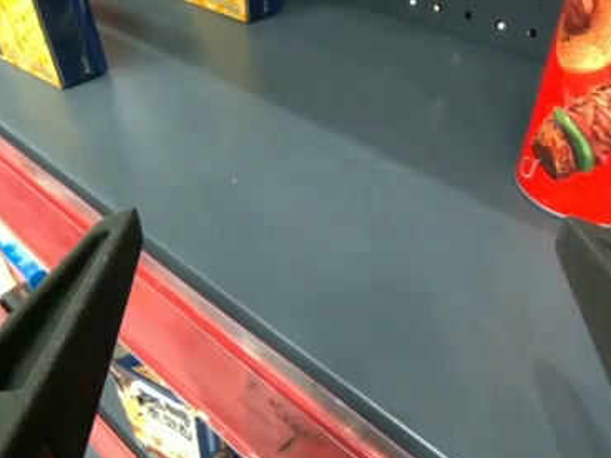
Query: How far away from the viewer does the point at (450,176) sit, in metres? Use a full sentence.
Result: From the lens, the point at (450,176) is about 0.290 metres away.
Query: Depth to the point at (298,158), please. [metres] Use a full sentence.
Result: The point at (298,158) sits 0.314 metres from the camera.
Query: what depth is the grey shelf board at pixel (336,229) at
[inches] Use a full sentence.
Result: In camera coordinates, the grey shelf board at pixel (336,229) has a depth of 10.4 inches.
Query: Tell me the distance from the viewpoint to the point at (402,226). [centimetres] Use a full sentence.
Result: The camera sees the point at (402,226) at a depth of 26.3 centimetres.
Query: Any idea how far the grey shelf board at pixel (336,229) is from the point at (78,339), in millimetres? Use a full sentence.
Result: The distance from the grey shelf board at pixel (336,229) to the point at (78,339) is 183 millimetres.
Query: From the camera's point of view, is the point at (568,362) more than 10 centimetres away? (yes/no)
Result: Yes.
